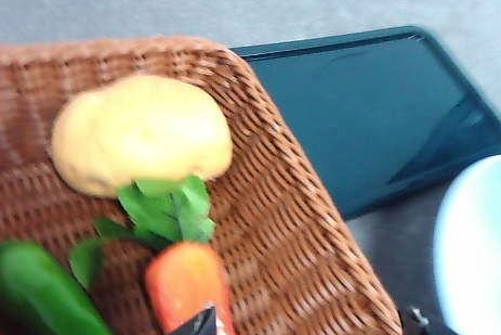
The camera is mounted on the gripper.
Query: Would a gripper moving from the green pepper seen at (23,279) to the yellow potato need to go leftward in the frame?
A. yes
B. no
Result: B.
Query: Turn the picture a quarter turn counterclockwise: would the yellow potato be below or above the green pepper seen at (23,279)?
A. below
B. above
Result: B.
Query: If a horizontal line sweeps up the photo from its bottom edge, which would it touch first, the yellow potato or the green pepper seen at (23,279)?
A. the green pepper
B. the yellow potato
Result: A.
